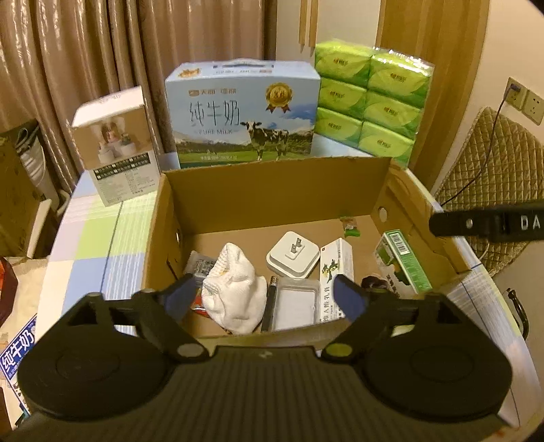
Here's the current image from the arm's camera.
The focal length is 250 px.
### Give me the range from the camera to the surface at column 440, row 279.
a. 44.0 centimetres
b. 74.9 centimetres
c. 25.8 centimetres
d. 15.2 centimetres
c. 25.8 centimetres

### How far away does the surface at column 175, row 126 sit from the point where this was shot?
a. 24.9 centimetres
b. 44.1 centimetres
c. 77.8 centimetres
b. 44.1 centimetres

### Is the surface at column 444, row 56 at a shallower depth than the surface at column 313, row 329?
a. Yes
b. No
b. No

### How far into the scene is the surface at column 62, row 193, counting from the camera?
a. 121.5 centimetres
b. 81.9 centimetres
a. 121.5 centimetres

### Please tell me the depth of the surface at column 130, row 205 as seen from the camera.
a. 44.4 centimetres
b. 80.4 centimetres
a. 44.4 centimetres

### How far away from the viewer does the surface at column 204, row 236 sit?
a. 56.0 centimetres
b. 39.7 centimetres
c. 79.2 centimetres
b. 39.7 centimetres

